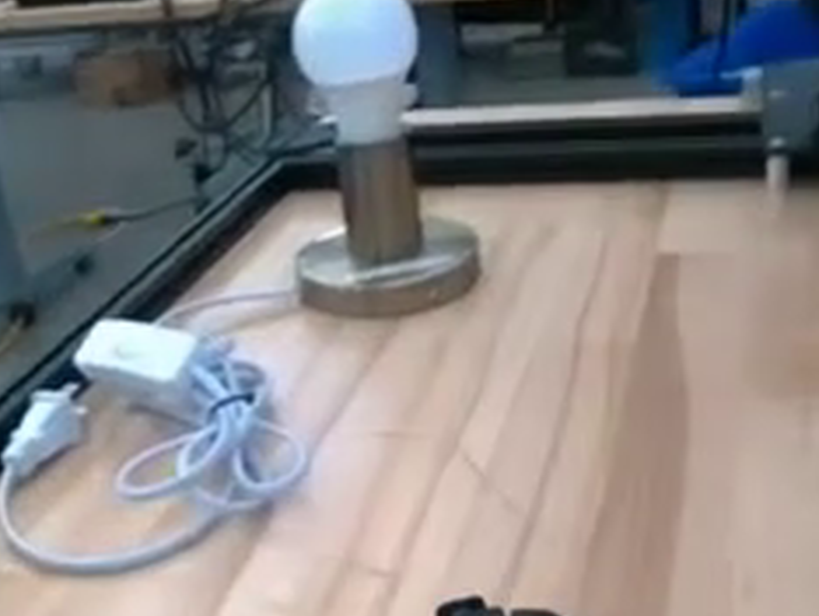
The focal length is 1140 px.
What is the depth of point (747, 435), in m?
0.43
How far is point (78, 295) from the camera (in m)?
2.95
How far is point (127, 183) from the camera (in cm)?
367.8
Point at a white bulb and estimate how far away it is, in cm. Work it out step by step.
Location: (348, 29)
Edges: (291, 37), (413, 19)
Apparent size = sqrt((413 - 291)^2 + (37 - 19)^2) = 123 px
Physical size: about 5.7 cm
Depth = focal length * physical size / apparent size = 1140 * 5.7 / 123 = 52.8 cm
